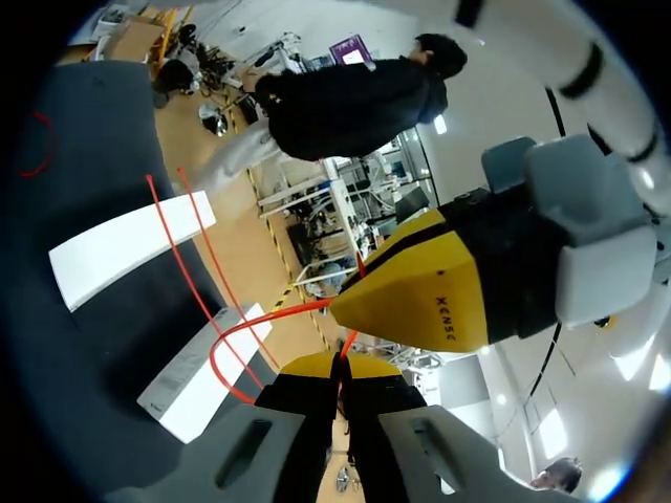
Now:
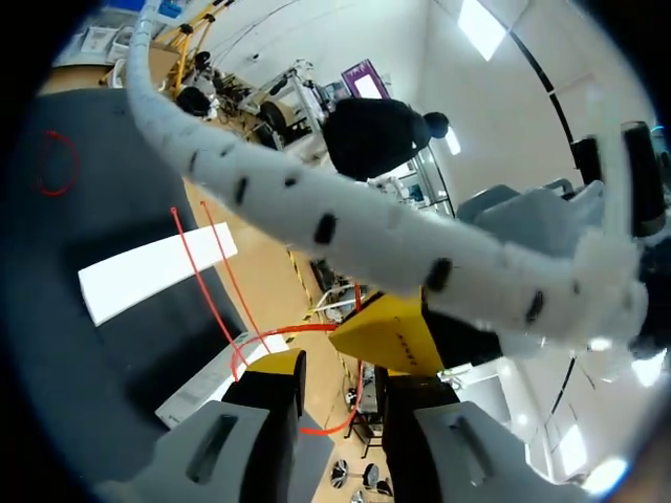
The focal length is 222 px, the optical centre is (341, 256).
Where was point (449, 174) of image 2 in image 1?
[433, 152]
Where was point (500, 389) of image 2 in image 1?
[479, 367]
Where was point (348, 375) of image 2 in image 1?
[329, 350]
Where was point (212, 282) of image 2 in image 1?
[189, 256]
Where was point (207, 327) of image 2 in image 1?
[184, 304]
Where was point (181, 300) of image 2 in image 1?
[158, 276]
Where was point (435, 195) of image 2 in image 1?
[417, 173]
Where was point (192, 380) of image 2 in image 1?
[171, 364]
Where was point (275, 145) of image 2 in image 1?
[257, 117]
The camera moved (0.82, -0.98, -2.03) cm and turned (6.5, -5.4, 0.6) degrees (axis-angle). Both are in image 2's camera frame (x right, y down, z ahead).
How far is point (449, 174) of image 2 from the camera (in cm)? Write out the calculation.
In image 1: (433, 152)
Lens distortion: too large to triangulate
Depth by eye ≈ 487.4 cm
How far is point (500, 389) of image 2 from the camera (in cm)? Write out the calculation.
In image 1: (479, 367)
Lens distortion: too large to triangulate
Depth by eye ≈ 367.5 cm
